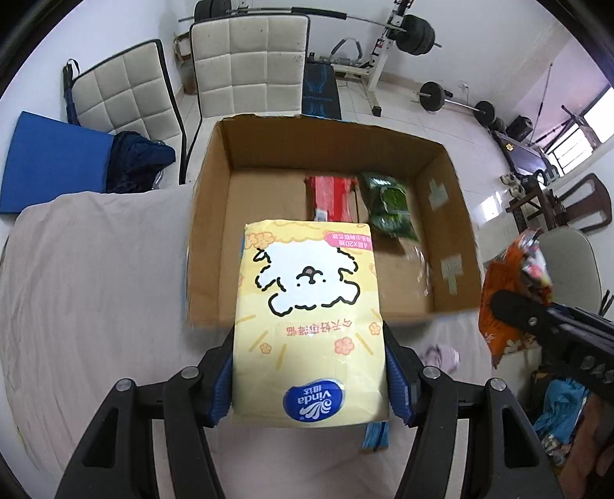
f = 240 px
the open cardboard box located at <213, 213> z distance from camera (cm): 28.4
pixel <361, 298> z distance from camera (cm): 9.6
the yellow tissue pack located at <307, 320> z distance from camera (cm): 9.0
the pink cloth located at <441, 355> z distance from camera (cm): 31.4
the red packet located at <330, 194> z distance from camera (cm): 34.2
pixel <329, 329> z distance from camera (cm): 8.8
